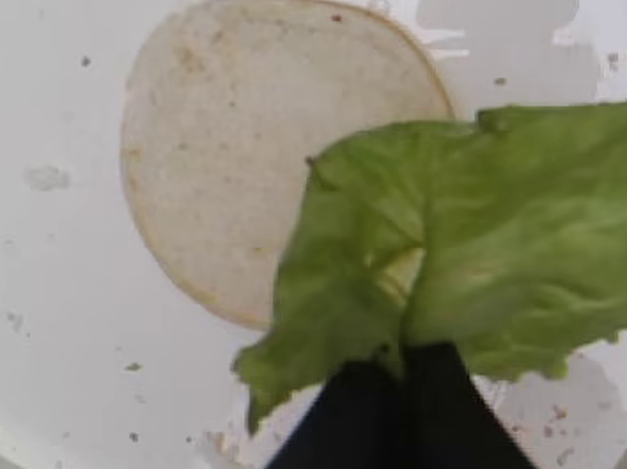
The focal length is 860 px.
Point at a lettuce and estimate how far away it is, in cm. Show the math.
Position in the image: (518, 236)
Opposite edges: (475, 123), (519, 374)
Size in pixels = sqrt((519 - 475)^2 + (374 - 123)^2) = 255 px
True size: about 3.6 cm
Depth = focal length * true size / size in pixels = 860 * 3.6 / 255 = 12.1 cm
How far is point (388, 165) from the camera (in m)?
0.124
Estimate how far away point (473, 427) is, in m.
0.091
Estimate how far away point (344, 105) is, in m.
0.218
